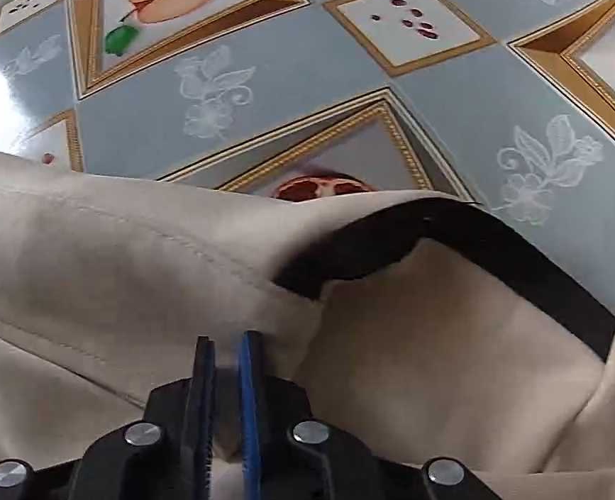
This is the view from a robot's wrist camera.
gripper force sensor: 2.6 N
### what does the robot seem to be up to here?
handling or folding a garment

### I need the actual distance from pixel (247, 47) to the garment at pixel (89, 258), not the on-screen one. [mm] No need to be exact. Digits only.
136

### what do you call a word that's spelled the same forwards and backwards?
it's called a palindrome.

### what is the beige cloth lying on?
the beige cloth is lying on a table surface with a fruit and flower pattern.

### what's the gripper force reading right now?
the gripper force reads 2.6 N.

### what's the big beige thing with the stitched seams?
a piece of fabric, likely clothing

